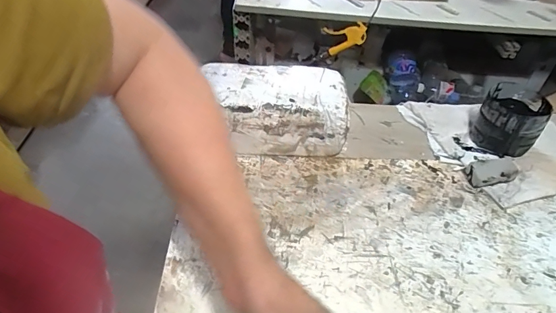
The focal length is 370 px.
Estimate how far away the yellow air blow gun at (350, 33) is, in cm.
118.0
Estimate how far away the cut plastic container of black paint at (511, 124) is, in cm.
64.6
